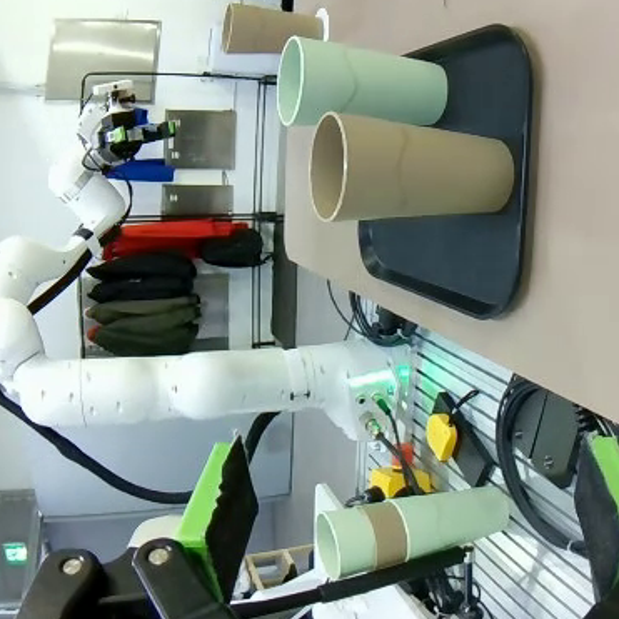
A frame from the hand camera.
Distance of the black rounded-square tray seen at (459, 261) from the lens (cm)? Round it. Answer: 59 cm
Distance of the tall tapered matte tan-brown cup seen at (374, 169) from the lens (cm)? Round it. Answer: 43 cm
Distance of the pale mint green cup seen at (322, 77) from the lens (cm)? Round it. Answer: 52 cm
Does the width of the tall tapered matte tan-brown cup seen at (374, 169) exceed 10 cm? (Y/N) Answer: N
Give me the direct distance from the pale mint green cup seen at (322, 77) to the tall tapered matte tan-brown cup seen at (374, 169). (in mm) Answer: 143 mm
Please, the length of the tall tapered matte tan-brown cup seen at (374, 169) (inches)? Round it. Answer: 7 in
